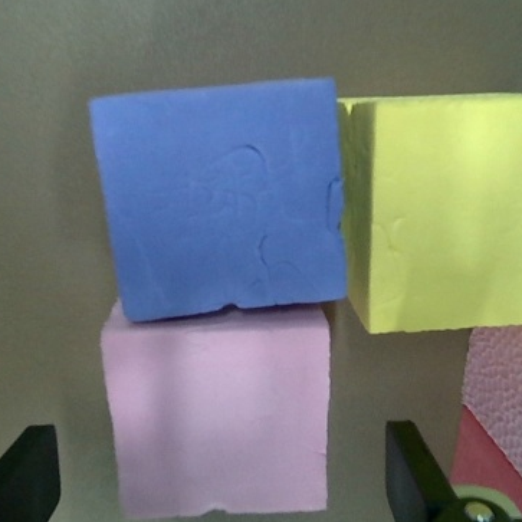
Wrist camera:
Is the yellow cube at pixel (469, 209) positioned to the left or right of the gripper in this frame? right
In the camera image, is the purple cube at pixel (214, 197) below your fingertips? nope
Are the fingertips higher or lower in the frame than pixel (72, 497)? higher
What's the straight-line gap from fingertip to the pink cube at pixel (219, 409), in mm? 17 millimeters
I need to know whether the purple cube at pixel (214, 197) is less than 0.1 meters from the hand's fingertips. yep
